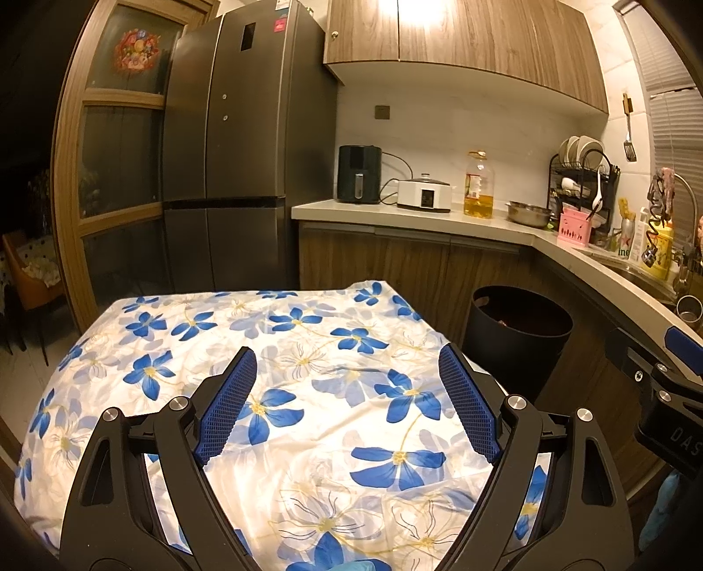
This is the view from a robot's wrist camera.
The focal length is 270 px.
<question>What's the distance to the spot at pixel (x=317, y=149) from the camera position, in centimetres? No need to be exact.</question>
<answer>Roughly 123 centimetres.</answer>
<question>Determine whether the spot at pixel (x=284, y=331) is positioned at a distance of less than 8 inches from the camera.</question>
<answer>No.</answer>
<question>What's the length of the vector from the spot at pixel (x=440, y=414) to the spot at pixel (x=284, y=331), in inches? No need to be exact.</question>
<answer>Roughly 12 inches.</answer>
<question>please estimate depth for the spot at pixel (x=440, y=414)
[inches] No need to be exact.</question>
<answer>Roughly 12 inches.</answer>
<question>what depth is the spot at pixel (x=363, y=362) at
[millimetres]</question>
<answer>Roughly 396 millimetres.</answer>
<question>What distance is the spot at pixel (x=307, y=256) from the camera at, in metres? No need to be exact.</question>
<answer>Roughly 1.14 metres.</answer>
